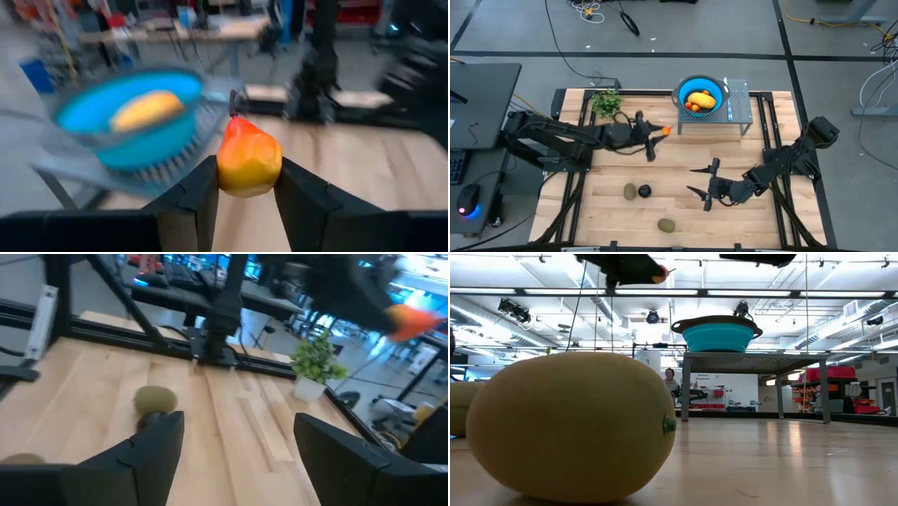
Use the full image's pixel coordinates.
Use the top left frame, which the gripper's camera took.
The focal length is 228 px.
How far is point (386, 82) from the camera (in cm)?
22.7
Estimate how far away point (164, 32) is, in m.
1.954
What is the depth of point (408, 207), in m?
0.374
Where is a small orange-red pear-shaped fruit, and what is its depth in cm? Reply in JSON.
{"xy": [249, 158], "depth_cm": 8.8}
